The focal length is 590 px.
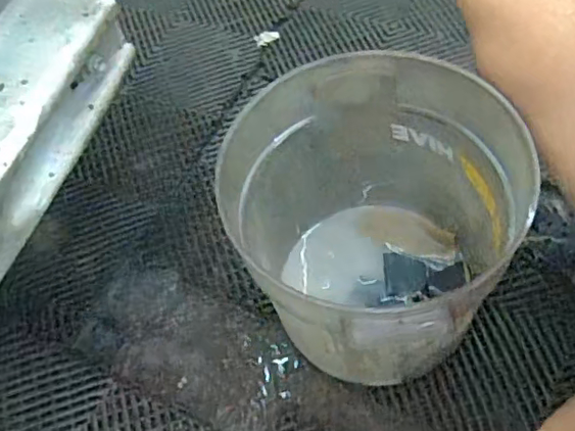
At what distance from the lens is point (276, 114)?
0.689 metres

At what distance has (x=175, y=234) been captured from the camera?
36.89 inches

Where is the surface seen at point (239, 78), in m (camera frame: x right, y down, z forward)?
(-0.087, -0.249, 1.085)

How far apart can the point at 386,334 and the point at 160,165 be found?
608 millimetres

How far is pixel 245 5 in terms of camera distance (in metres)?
1.169

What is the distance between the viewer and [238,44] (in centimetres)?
112.6

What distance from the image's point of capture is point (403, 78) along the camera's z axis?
2.206 ft

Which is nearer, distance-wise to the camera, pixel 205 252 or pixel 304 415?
pixel 304 415

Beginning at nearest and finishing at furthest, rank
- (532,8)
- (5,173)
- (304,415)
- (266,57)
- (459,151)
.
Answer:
(5,173) < (532,8) < (459,151) < (304,415) < (266,57)

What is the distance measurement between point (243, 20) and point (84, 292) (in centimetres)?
59.5

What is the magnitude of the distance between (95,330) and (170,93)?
0.448 m

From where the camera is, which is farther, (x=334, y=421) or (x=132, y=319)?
(x=132, y=319)

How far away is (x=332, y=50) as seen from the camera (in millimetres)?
1080

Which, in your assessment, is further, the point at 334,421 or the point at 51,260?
the point at 51,260

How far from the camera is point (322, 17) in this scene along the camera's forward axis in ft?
3.736

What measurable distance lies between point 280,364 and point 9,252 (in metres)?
0.451

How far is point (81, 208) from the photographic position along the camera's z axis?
3.165 feet

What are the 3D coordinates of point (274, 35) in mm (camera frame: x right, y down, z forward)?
(-25, -341, 1128)

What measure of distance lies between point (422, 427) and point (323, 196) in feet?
1.063

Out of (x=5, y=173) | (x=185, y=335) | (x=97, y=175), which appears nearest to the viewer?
(x=5, y=173)

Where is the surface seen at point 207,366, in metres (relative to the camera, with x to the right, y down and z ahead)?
(-0.109, 0.207, 0.823)

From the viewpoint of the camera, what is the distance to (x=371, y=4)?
44.05 inches

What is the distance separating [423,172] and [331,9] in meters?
0.481
